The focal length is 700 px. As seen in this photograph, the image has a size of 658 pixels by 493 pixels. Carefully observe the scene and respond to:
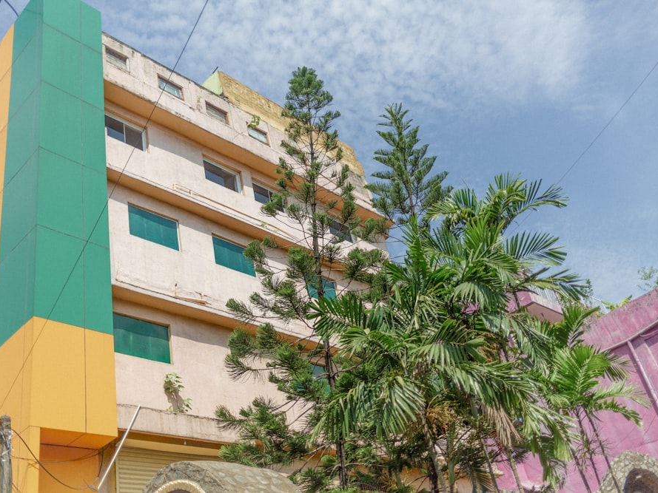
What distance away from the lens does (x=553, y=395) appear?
9.02 m

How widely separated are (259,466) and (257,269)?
3308mm

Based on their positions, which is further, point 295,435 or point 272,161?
point 272,161

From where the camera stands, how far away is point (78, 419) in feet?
29.5

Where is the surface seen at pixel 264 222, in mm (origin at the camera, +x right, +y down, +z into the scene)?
(-1366, -518, 14883)

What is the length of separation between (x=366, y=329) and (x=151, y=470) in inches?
166

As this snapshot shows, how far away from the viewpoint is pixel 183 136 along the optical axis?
1454 centimetres

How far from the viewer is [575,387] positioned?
917 cm

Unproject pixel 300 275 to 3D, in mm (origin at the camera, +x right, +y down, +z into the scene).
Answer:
(-489, 488, 11870)

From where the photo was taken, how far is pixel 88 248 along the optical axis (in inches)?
418

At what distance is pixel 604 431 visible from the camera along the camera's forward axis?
16360 mm

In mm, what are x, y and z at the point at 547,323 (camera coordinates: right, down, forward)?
(3008, 1061, 9717)

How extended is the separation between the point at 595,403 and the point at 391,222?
17.6 ft

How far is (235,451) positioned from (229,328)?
10.4 ft

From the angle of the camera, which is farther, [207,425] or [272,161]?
[272,161]

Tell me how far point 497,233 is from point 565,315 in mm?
1978

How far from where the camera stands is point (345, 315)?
8659 mm

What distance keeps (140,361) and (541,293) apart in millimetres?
11446

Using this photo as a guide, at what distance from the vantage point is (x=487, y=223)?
10020mm

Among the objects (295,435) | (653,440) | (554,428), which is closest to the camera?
(554,428)

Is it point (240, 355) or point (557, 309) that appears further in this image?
point (557, 309)

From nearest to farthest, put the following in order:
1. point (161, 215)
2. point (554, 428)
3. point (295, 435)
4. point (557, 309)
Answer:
1. point (554, 428)
2. point (295, 435)
3. point (161, 215)
4. point (557, 309)

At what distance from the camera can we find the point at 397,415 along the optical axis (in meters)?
7.49
